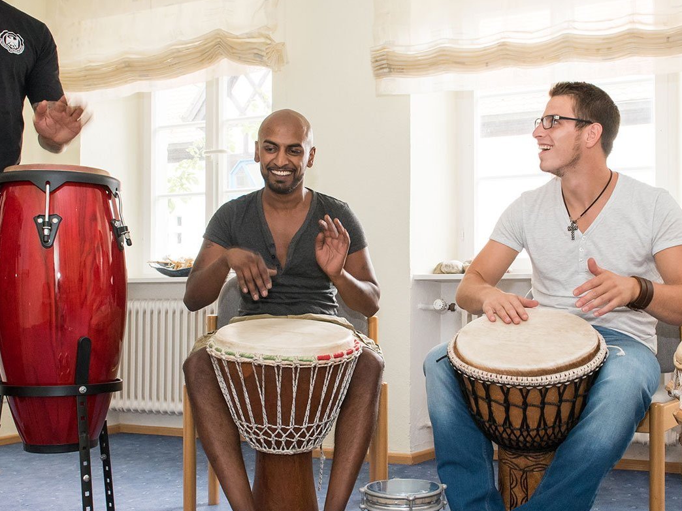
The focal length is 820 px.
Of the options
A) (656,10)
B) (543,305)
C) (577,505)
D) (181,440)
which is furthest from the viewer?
(181,440)

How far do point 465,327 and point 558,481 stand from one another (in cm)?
45

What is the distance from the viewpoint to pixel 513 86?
3.61 meters

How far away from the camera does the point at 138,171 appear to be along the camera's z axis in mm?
5117

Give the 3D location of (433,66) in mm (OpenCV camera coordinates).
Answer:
(425, -864, 3762)

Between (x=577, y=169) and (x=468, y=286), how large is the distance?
47cm

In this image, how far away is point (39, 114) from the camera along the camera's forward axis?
254cm

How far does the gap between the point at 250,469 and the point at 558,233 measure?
70.5 inches

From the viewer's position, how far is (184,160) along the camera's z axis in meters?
4.94

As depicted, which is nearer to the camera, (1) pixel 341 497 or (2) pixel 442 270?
(1) pixel 341 497

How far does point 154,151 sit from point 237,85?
0.72 metres

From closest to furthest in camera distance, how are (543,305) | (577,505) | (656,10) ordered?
(577,505) → (543,305) → (656,10)

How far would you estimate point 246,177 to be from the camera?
4646 millimetres

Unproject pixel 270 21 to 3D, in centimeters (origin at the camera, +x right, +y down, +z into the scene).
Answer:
(-35, -117, 418)

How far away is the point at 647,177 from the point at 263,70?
2.13 m

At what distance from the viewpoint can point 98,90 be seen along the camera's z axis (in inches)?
186

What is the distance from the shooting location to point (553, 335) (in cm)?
199

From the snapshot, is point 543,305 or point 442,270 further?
point 442,270

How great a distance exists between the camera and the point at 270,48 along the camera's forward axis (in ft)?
13.7

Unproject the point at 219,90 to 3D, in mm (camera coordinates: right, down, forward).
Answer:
(-691, -944, 4769)

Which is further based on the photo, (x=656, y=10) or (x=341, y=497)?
(x=656, y=10)

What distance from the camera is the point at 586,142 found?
2.39 meters

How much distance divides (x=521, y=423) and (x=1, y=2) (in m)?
2.10
